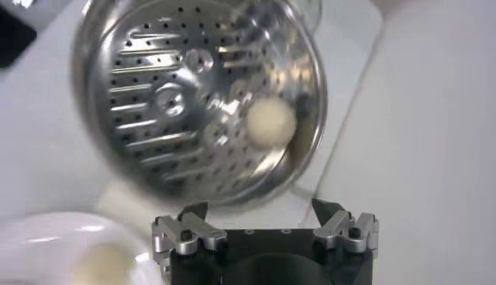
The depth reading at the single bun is 341 millimetres.
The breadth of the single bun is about 71 millimetres.
